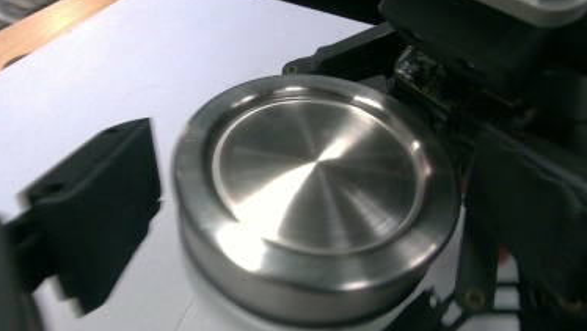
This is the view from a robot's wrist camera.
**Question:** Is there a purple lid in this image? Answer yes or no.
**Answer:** No

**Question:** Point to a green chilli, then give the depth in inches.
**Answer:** I'd need a view that shows the green chilli, and this one doesn't.

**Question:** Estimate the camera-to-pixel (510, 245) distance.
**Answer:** The camera is 3.0 inches from pixel (510, 245).

